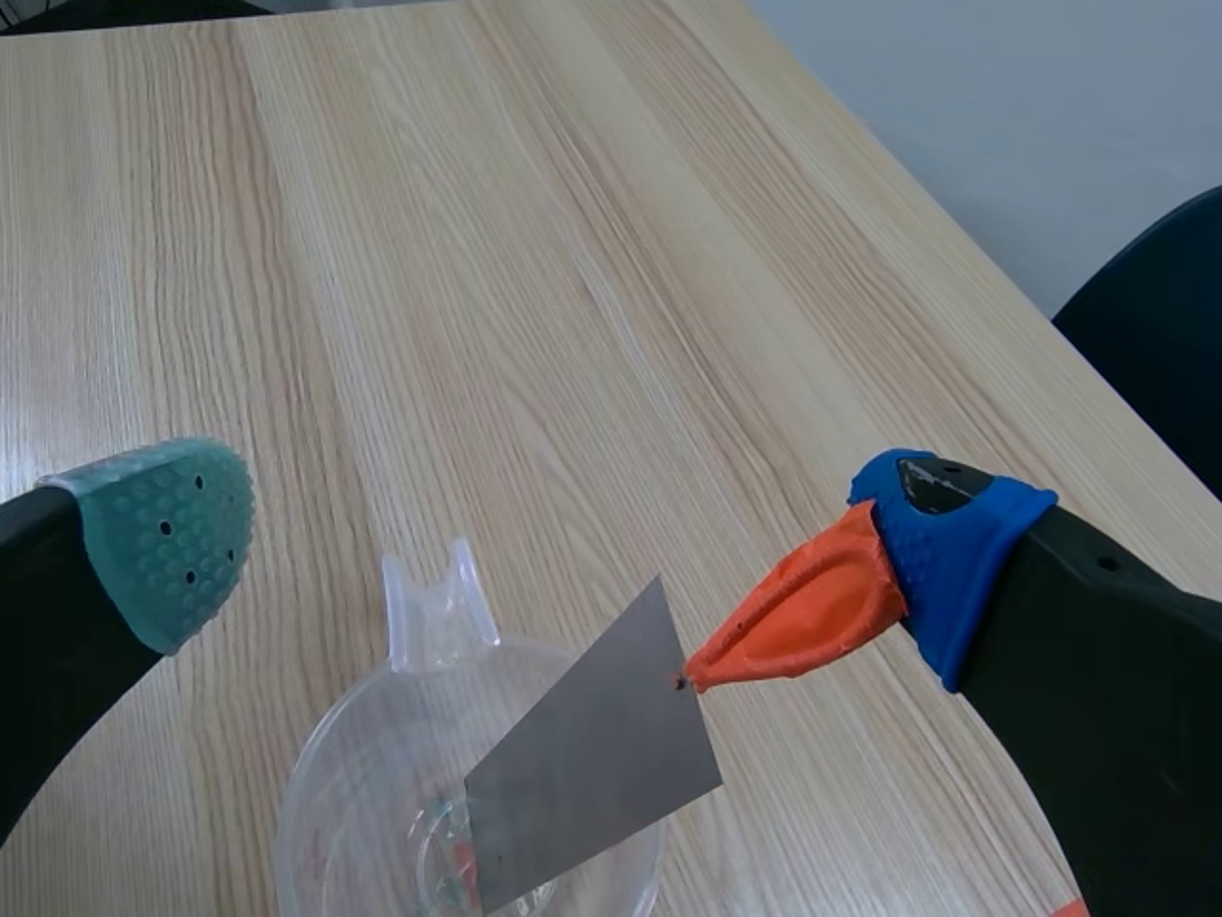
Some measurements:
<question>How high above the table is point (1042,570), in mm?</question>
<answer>Its height is 228 millimeters.</answer>
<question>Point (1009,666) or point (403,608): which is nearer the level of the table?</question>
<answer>Point (403,608) is lower.</answer>
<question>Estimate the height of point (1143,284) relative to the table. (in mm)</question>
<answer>Its height is 18 millimeters.</answer>
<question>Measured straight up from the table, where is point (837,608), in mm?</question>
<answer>Its height is 204 millimeters.</answer>
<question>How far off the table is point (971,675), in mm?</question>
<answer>Its height is 206 millimeters.</answer>
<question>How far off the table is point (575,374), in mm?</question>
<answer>Its height is 0 millimeters.</answer>
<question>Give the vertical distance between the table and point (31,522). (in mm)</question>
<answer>Its height is 221 millimeters.</answer>
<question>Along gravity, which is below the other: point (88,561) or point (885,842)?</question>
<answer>Point (885,842) is lower.</answer>
